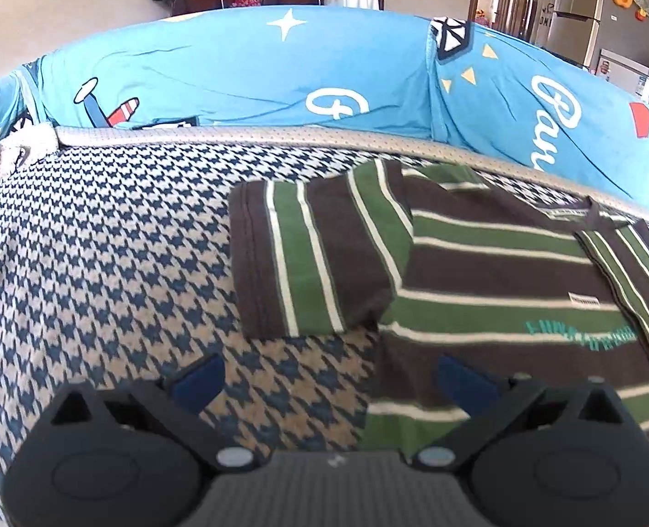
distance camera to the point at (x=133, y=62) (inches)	15.4
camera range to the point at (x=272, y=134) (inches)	15.7
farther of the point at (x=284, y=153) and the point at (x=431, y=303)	point at (x=284, y=153)
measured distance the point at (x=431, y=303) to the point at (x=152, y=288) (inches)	8.1
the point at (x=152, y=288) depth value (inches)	9.3
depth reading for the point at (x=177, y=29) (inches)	14.5
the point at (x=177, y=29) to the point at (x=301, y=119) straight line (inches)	9.4
